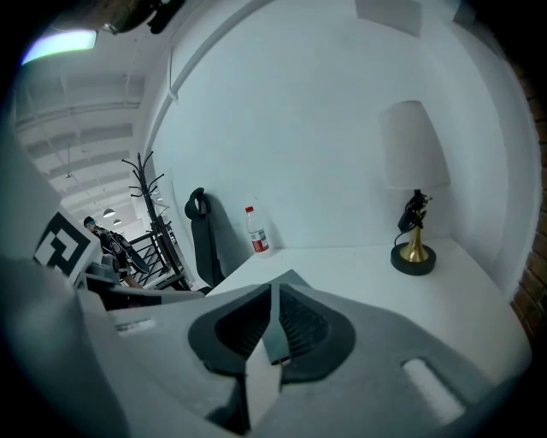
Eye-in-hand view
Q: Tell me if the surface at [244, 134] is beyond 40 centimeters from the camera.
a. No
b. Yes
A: b.
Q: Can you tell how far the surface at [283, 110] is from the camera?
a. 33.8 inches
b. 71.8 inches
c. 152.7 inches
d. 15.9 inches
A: d.
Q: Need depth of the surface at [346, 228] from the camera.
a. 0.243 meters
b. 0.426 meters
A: b.
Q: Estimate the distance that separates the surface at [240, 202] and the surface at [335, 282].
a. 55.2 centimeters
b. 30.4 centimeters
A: a.
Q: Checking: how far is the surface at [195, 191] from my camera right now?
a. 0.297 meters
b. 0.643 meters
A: b.
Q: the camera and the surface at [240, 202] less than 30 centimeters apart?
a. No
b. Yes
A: a.
